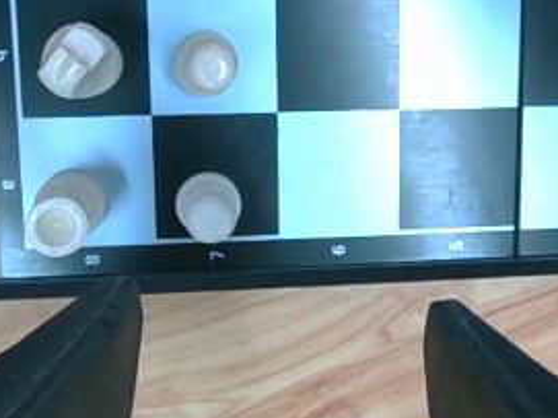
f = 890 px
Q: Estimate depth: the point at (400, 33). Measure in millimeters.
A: Estimated at 225 millimeters.
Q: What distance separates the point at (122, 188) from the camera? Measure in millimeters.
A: Depth: 224 millimeters.
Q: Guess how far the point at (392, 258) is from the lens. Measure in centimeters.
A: The depth is 23.5 centimeters.
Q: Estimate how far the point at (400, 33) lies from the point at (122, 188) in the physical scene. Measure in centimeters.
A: It comes to 8.0 centimeters.
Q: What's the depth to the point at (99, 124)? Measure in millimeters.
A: Approximately 221 millimeters.
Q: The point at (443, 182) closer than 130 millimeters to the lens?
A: No
